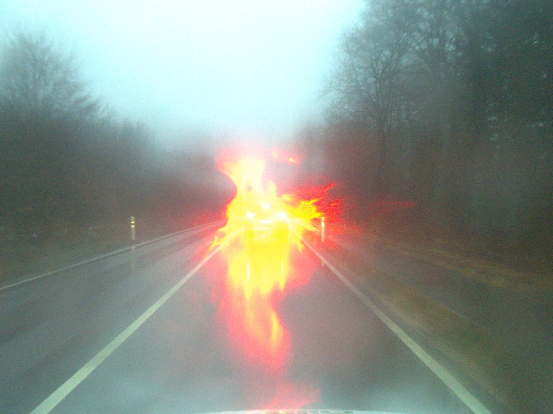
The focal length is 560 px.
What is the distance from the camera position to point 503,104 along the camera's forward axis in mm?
21806

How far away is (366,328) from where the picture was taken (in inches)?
274

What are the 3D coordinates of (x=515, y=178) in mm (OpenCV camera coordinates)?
(9476, -1084, 22059)

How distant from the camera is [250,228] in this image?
21.3m

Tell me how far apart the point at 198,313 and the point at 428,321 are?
319cm

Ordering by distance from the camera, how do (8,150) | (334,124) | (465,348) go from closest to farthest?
(465,348) < (8,150) < (334,124)

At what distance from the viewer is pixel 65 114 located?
34.3 meters

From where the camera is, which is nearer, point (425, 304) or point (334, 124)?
point (425, 304)

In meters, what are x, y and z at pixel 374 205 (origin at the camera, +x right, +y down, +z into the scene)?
(7.74, -0.13, 43.82)

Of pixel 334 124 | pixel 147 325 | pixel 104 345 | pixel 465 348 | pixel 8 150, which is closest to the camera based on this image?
pixel 104 345

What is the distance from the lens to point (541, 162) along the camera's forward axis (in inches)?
766

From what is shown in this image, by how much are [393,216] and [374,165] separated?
585cm

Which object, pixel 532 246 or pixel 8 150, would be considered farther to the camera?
pixel 8 150

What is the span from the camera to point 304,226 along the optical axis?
21.3 m

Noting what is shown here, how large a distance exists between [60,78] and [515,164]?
2447 centimetres

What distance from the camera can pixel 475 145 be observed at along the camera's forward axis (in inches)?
980

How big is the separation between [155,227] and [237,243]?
16.6ft

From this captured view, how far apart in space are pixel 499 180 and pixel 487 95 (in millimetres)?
3877

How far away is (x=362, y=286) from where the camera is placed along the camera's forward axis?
10160 mm

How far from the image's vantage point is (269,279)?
21124mm

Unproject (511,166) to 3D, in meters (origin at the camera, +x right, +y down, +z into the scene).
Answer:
(9.40, -1.56, 22.26)

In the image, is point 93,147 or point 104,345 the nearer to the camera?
point 104,345

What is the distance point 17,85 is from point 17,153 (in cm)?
397
